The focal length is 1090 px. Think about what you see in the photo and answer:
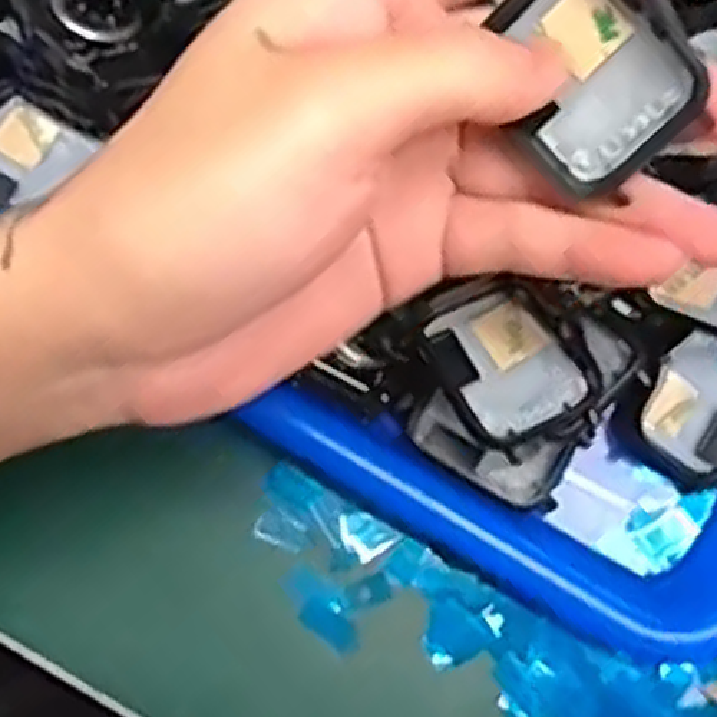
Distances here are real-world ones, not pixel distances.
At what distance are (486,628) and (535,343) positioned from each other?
7.9cm

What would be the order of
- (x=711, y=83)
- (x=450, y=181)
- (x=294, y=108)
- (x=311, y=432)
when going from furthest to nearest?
(x=311, y=432)
(x=450, y=181)
(x=711, y=83)
(x=294, y=108)

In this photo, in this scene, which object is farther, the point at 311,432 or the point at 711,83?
the point at 311,432

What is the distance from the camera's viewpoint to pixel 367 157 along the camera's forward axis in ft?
0.630

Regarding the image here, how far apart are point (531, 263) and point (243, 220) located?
6.8cm

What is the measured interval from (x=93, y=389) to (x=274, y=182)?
61mm

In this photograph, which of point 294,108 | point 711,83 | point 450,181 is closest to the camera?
point 294,108

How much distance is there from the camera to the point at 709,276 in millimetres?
291

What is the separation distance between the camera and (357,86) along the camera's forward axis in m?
0.187

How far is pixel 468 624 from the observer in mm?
303

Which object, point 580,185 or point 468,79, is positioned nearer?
point 468,79

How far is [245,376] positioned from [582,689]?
13.6 cm

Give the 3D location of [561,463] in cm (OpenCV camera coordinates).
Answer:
(5.6, 2.8, 30.1)

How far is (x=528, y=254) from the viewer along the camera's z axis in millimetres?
226

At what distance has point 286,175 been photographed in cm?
18.7

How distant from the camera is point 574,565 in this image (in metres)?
0.294

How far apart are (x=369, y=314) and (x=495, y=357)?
0.050m

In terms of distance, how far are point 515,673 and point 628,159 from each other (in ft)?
0.490

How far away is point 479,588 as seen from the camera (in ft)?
0.998

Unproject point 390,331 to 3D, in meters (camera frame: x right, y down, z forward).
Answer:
(0.009, -0.008, 0.296)

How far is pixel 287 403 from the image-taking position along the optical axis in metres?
0.292

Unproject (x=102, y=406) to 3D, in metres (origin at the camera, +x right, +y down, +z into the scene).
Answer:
(-0.052, 0.009, 0.225)

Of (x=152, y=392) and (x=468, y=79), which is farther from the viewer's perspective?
(x=152, y=392)
